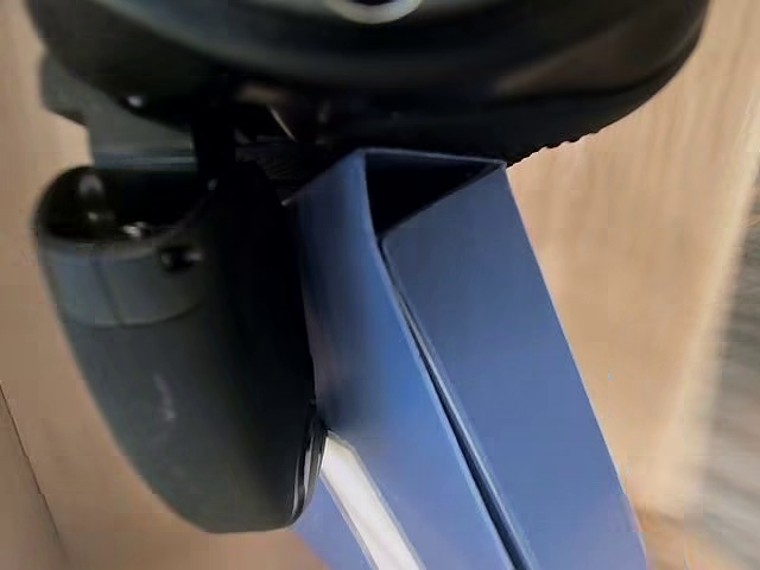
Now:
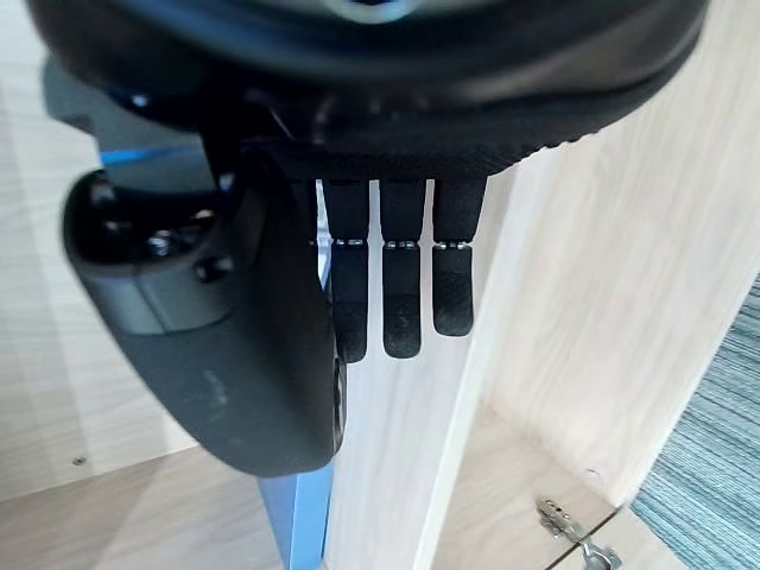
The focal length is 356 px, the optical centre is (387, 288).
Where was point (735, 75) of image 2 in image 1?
[677, 119]
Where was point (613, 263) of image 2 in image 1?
[605, 285]
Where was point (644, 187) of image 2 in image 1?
[619, 218]
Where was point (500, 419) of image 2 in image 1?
hidden
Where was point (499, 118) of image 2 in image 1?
on the gripper
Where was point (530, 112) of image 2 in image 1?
on the gripper
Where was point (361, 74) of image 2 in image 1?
on the gripper
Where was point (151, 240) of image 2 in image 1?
on the gripper
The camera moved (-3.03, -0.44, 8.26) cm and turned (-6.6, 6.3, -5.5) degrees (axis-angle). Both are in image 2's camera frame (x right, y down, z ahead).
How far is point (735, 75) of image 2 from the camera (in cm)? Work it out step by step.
In image 1: (677, 119)
Lens distortion: too large to triangulate
Estimated depth ≈ 33.5 cm
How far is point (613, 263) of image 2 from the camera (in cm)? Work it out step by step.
In image 1: (605, 285)
Lens distortion: small
Without the rotation = (605, 285) rotated by (6.6, -6.3, 5.5) degrees = (556, 263)
Disparity in x = 556 - 613 = -57 px
Pixels from centre = 556 - 387 = 169 px
Depth = (focal length · move right - pixels from centre · move ahead) / disparity = (356 · (-3.03) - 169 · 8.26) / (-57) = (-1078.68 - 1395.94) / (-57) = -2474.62 / (-57) = 43.4 cm
